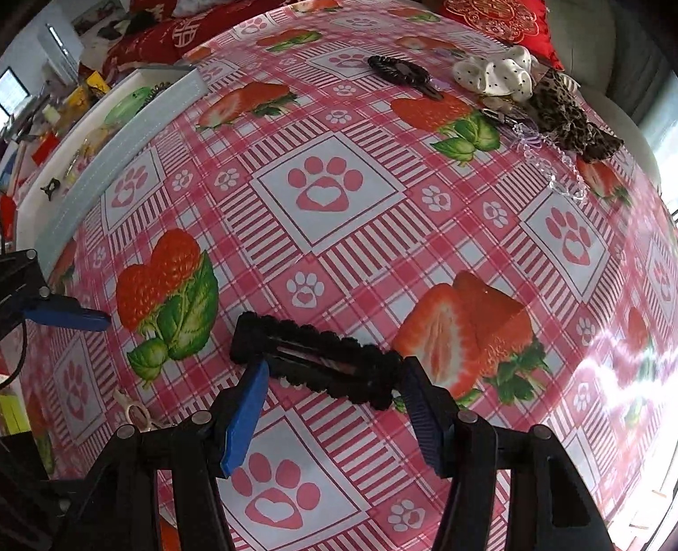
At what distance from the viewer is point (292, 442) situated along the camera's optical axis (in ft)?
0.367

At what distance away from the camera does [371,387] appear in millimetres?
116

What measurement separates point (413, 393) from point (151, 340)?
146 millimetres

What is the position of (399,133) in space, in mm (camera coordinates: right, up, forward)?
(43, 103, 175)

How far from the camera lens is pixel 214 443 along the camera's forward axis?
0.207 ft

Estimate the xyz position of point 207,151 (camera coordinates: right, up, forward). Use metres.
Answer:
(-0.101, 0.099, 0.180)

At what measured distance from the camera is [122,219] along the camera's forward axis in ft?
0.549

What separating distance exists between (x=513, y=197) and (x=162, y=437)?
8.82 inches

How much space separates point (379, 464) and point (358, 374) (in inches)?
1.86

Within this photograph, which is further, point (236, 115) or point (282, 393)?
point (236, 115)

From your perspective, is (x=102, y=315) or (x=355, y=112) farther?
(x=355, y=112)

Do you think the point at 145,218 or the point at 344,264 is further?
the point at 145,218

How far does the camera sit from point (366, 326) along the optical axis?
0.131 meters

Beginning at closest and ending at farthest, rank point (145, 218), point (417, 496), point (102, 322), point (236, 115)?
point (417, 496)
point (102, 322)
point (145, 218)
point (236, 115)

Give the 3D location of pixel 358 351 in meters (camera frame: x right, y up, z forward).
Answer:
(0.009, -0.035, 0.122)

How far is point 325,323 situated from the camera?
0.132m

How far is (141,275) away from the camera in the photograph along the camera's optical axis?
14.8cm

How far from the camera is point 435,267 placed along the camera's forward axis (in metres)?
0.139

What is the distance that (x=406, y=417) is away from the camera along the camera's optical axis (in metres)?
0.113

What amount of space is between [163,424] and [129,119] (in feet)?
1.084

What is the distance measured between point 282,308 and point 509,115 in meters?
0.244

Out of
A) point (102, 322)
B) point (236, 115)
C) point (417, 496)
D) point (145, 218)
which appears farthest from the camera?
point (236, 115)

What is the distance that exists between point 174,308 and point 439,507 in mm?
183
